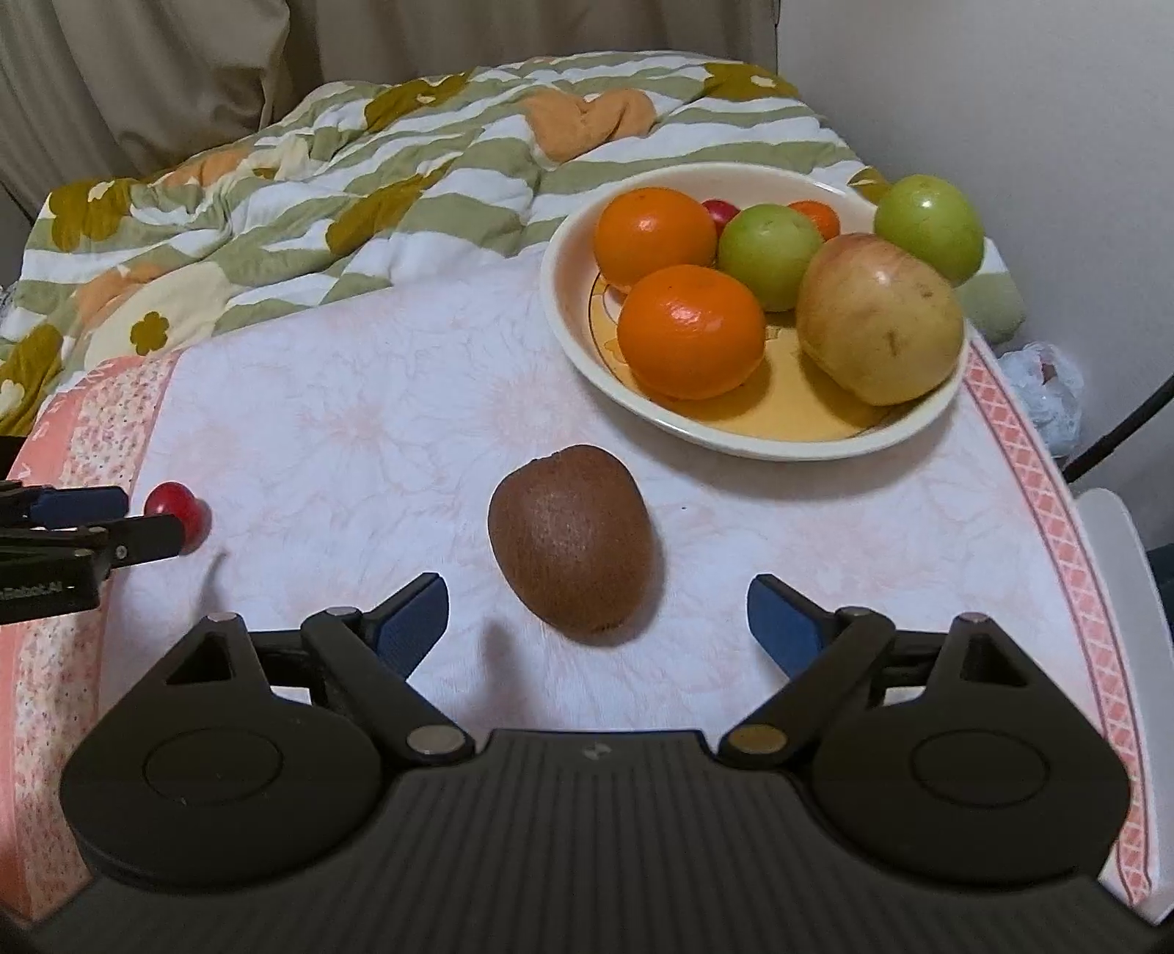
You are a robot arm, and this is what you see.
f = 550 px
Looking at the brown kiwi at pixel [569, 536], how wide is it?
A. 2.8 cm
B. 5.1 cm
B. 5.1 cm

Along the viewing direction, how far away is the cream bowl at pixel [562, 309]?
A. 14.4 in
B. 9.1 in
B. 9.1 in

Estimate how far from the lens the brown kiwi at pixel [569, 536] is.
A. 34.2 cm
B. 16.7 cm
B. 16.7 cm

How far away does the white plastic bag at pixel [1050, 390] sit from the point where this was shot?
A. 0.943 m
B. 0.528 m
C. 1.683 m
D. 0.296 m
B. 0.528 m

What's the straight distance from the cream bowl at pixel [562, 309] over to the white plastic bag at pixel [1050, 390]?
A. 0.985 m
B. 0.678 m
B. 0.678 m

